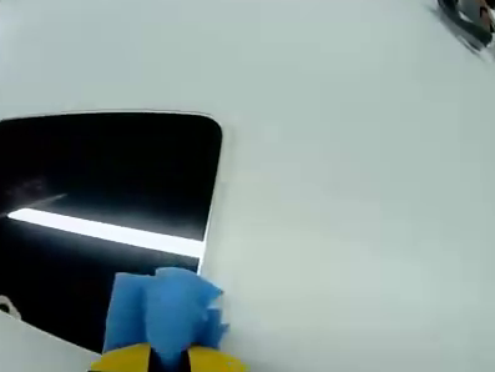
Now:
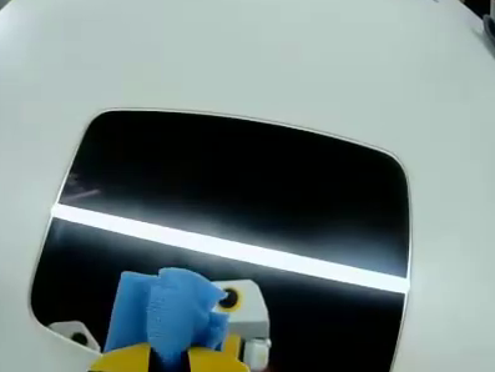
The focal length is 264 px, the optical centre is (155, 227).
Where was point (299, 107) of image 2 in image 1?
[125, 94]
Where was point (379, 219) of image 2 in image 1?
[174, 175]
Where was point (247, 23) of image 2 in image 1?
[118, 29]
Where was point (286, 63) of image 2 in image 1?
[132, 58]
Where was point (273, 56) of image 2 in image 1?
[123, 55]
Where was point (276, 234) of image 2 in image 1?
[71, 196]
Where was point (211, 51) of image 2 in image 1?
[77, 62]
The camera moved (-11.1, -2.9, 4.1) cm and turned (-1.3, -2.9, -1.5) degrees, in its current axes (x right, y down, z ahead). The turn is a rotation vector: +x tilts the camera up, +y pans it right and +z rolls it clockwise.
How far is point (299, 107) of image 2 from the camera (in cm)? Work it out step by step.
In image 1: (125, 94)
Lens distortion: too large to triangulate
Depth ≈ 14.7 cm
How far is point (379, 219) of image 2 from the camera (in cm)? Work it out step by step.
In image 1: (174, 175)
Lens distortion: too large to triangulate
Depth ≈ 11.2 cm
